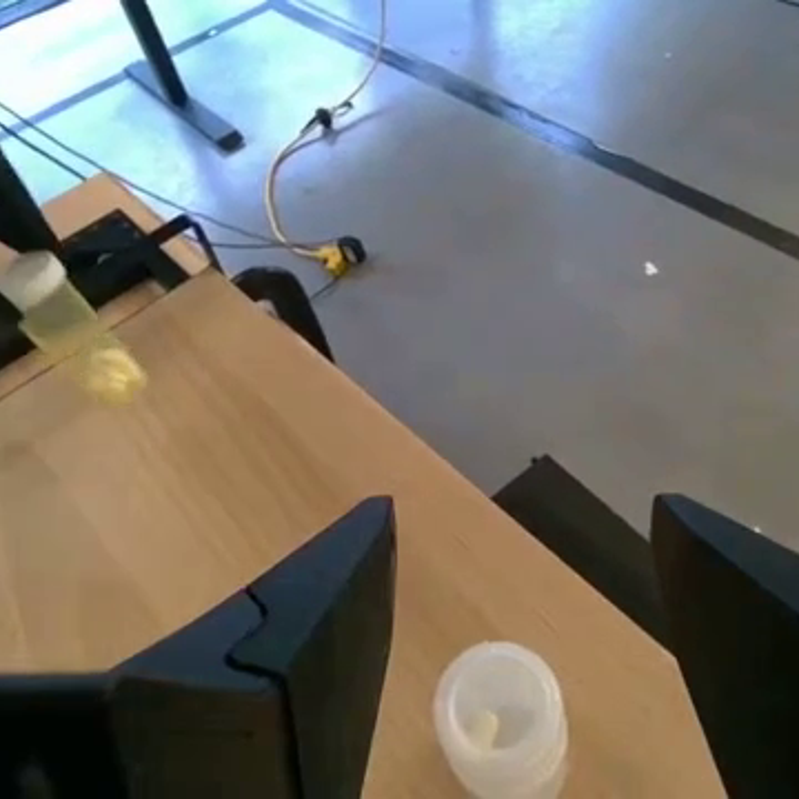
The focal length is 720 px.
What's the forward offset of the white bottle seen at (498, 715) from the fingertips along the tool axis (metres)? 0.040 m
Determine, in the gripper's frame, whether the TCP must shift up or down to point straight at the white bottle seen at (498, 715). down
